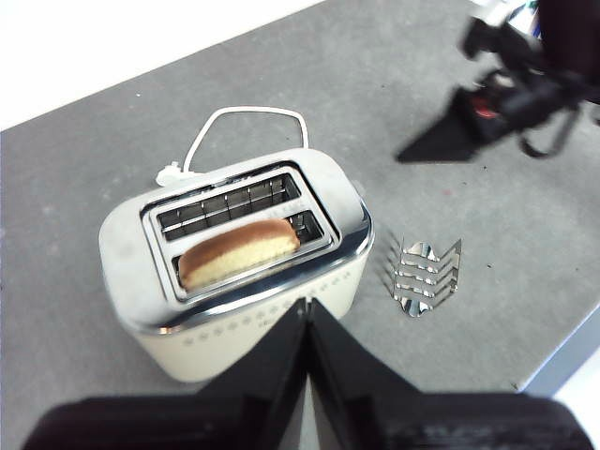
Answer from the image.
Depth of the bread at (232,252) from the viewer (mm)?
346 millimeters or so.

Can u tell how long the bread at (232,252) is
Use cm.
That's around 10.4 centimeters.

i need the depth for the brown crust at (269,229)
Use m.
0.362 meters.

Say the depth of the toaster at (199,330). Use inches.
Close to 14.2 inches.

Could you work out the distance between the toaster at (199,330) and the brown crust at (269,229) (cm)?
Close to 10.5 centimeters.

